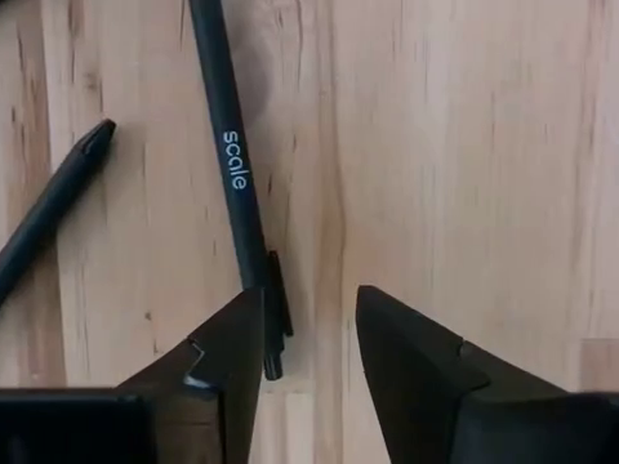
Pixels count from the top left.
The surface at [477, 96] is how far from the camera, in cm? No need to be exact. approximately 14 centimetres
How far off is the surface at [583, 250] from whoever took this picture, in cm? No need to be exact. approximately 15 centimetres
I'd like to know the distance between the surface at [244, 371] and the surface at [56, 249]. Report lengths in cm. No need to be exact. approximately 10 centimetres
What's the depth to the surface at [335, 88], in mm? approximately 137 millimetres
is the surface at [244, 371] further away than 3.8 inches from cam no
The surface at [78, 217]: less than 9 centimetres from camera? no
